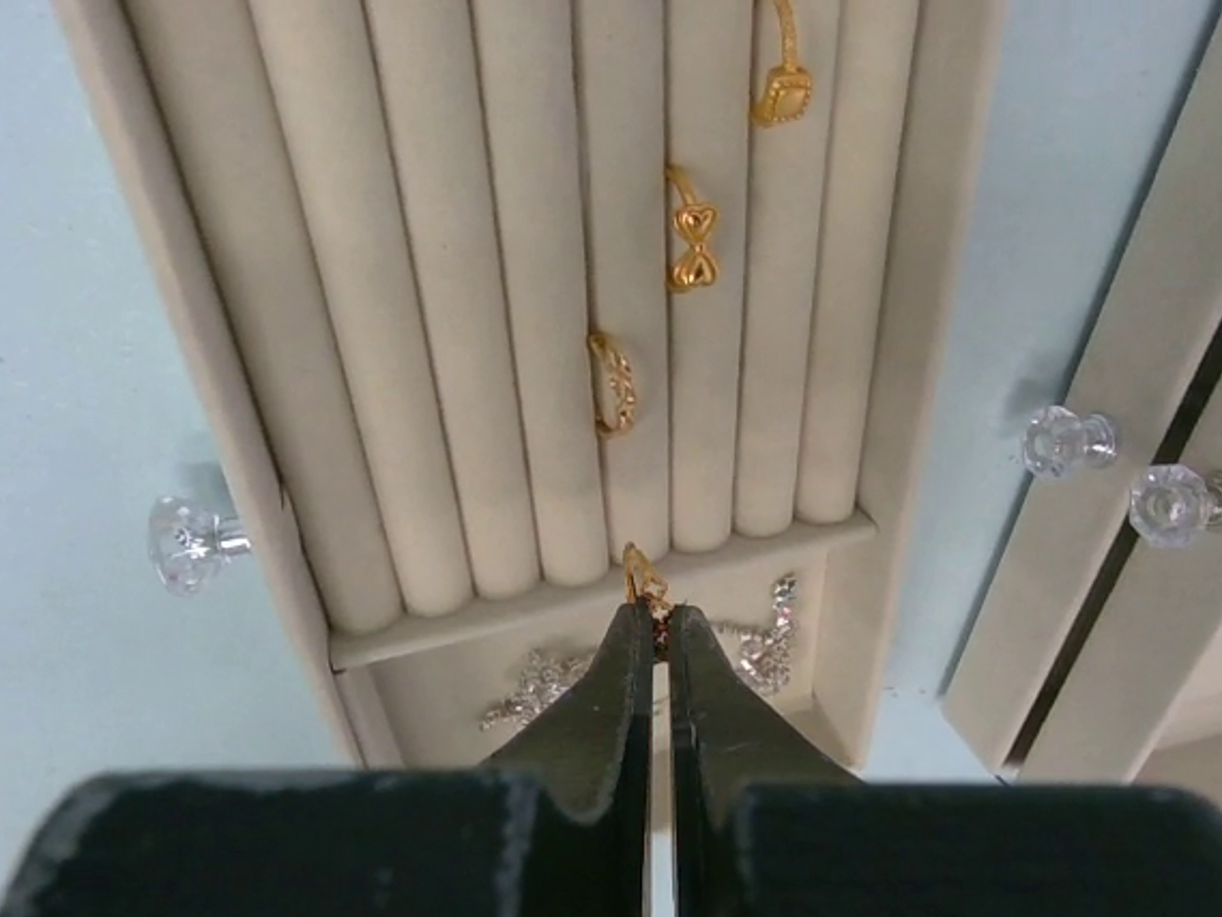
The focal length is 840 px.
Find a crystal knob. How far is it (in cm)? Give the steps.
Location: (194, 542)
Edge pixels: (159, 499), (216, 572)
Size in pixels = sqrt((216 - 159)**2 + (572 - 499)**2) = 93 px
Actual size ~ 1.6 cm
Depth = focal length * actual size / size in pixels = 840 * 1.6 / 93 = 14.5 cm
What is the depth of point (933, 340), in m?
0.166
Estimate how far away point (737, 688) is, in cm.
10.1
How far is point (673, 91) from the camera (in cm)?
13.7
